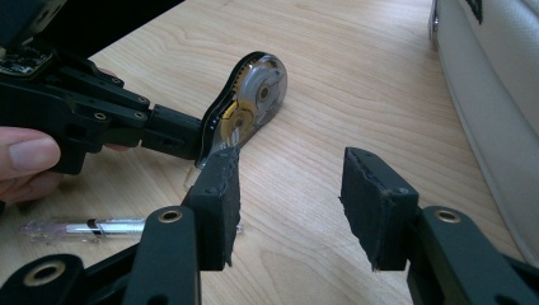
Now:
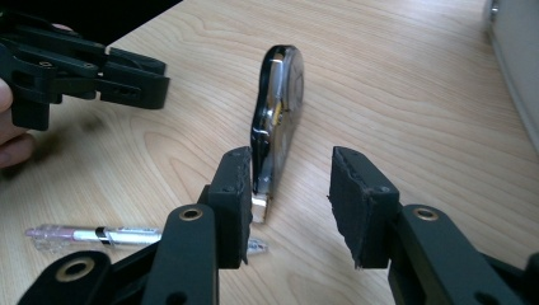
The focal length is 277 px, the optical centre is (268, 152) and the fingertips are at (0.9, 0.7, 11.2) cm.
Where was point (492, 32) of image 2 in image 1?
[437, 41]
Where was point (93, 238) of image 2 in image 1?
[85, 229]
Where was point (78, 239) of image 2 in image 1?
[70, 231]
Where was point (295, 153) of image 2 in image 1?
[268, 148]
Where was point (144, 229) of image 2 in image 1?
[132, 219]
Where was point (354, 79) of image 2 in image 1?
[320, 82]
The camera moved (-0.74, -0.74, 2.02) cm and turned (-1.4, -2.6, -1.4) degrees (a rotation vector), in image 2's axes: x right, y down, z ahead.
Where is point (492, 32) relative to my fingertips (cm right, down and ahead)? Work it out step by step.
Match in image 1: (437, 41)
Lens distortion: small
Corrected for the turn = (437, 41) rotated by (1.4, 2.6, 1.4) degrees = (460, 34)
Parallax in x = 460 - 492 = -32 px
Pixels from centre = 460 - 268 = 192 px
Depth = (focal length · move right - pixels from centre · move ahead) / parallax = (277 · (-0.74) - 192 · 2.02) / (-32) = (-204.98 - 387.84) / (-32) = -592.82 / (-32) = 18.5 cm
Right of the camera ≈ 15.1 cm
Down from the camera ≈ -8.1 cm
Offset = (right, down, depth) - fingertips = (15.1, -8.1, 18.5) - (0.9, 0.7, 11.2) = (14.2, -8.8, 7.3) cm
Between the fingers? no
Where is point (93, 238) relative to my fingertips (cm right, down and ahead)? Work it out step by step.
Match in image 1: (85, 229)
Lens distortion: small
Corrected for the turn = (85, 229) rotated by (1.4, 2.6, 1.4) degrees = (102, 216)
Parallax in y = 216 - 238 = -22 px
Pixels from centre = 216 - 152 = 64 px
Depth = (focal length · move down - pixels from centre · move ahead) / parallax = (277 · (-0.74) - 64 · 2.02) / (-22) = (-204.98 - 129.28) / (-22) = -334.26 / (-22) = 15.2 cm
Right of the camera = (x - centre x) · depth / focal length = (93 - 268) · 15.2 / 277 = -9.6 cm
Down from the camera = (y - centre y) · depth / focal length = (238 - 152) · 15.2 / 277 = 4.7 cm
Offset = (right, down, depth) - fingertips = (-9.6, 4.7, 15.2) - (0.9, 0.7, 11.2) = (-10.5, 4.0, 4.0) cm
Between the fingers? no
